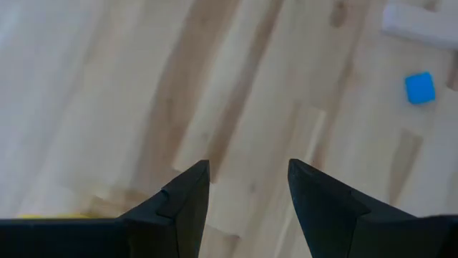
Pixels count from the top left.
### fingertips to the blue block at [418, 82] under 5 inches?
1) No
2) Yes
1

